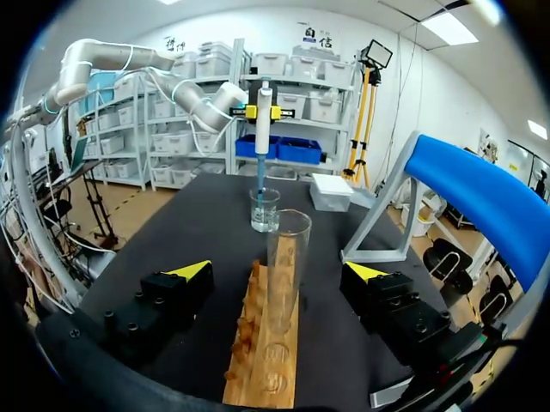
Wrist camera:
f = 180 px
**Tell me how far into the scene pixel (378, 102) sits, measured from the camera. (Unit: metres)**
Approx. 1.836 metres

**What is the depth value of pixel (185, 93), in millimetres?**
Approx. 478 millimetres

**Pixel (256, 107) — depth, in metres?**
Approx. 0.292 metres

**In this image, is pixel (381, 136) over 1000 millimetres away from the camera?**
Yes

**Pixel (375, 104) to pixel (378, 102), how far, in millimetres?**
Approx. 81 millimetres

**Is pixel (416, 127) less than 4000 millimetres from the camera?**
Yes

